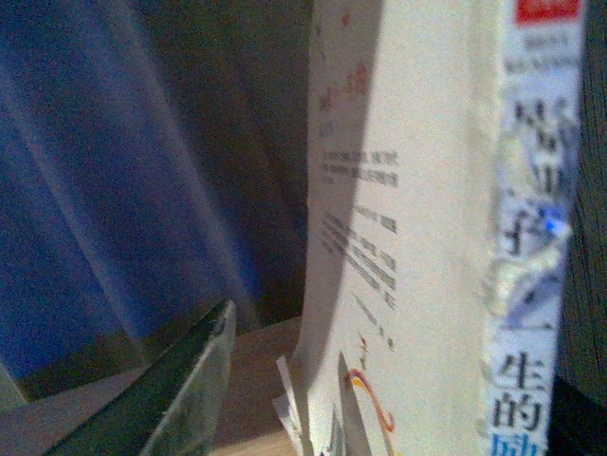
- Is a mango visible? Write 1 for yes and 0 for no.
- 0
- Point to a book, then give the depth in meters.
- (417, 238), 0.07 metres
